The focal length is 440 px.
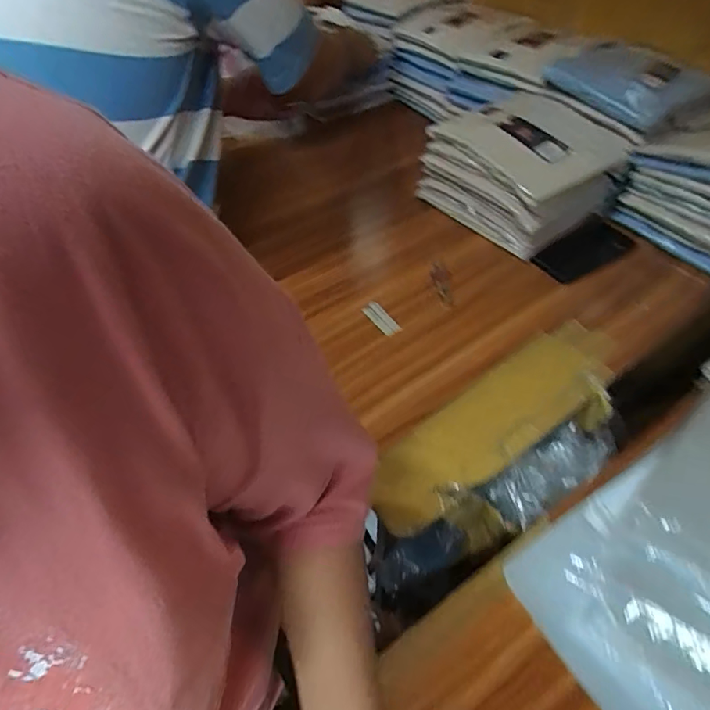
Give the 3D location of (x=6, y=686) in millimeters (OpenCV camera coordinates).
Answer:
(-101, 97, 128)

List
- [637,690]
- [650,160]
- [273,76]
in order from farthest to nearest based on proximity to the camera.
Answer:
[650,160], [273,76], [637,690]

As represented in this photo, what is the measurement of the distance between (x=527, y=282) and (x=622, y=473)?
12.90 inches

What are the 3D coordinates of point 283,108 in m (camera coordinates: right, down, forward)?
(-0.144, -0.498, 0.884)

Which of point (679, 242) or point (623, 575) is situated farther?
point (679, 242)

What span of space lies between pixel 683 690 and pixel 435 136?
2.597 ft

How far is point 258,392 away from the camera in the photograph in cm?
17.6

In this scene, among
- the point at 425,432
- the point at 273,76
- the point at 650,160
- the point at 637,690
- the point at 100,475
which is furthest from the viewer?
the point at 650,160

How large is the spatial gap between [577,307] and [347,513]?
1.697ft

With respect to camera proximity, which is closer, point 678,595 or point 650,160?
point 678,595

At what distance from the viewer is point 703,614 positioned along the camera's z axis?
0.360 m

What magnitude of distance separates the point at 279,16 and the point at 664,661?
75.3 cm

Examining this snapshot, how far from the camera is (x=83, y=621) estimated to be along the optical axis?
13.3 centimetres

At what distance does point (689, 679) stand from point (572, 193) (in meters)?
0.638

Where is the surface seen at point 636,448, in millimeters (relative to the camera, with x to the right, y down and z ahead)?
(319, 106, 497)

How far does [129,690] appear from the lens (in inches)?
5.78

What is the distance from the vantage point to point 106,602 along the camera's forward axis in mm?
135

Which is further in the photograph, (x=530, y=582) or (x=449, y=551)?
(x=449, y=551)

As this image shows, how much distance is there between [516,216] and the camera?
0.699m

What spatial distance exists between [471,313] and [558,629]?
40.1cm

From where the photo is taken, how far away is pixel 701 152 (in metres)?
0.644

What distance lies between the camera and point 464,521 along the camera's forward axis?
1.550ft

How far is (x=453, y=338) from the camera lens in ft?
2.046
